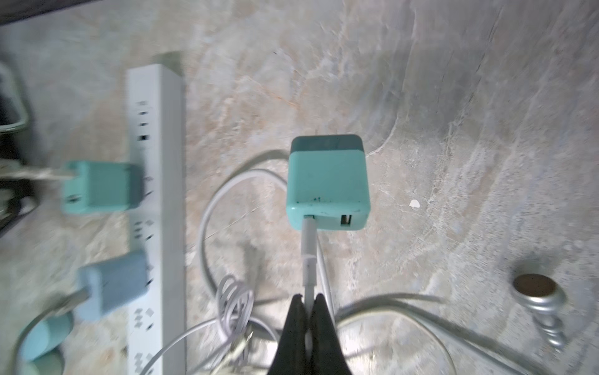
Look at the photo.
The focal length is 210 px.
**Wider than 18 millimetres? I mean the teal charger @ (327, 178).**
yes

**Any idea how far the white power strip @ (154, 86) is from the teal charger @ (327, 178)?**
221 millimetres

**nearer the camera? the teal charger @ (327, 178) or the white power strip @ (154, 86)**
the teal charger

